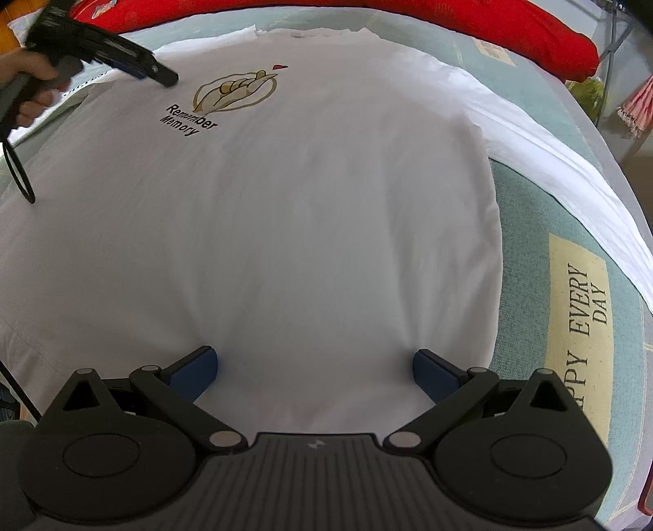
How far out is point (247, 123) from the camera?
222 millimetres

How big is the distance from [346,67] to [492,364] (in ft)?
1.033

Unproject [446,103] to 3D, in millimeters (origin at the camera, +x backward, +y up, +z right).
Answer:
(-250, 180, 129)

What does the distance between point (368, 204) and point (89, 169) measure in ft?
0.821

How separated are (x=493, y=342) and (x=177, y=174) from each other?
0.240 metres

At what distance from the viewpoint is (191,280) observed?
16.5 centimetres

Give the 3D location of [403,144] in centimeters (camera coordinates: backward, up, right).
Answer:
(-21.2, 10.7, 6.6)

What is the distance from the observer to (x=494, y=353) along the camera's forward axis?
0.152m

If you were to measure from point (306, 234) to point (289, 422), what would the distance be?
0.105 metres

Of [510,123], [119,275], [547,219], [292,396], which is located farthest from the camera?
[510,123]

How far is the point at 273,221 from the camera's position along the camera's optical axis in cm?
18.0

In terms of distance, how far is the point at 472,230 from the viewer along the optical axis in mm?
185

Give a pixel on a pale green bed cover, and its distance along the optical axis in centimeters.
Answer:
[527,229], 19.1 centimeters

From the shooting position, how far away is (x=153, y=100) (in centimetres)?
25.1

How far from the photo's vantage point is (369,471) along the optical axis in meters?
0.048

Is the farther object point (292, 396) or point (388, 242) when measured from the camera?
point (388, 242)

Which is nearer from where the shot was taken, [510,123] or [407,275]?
[407,275]

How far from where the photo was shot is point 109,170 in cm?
20.5
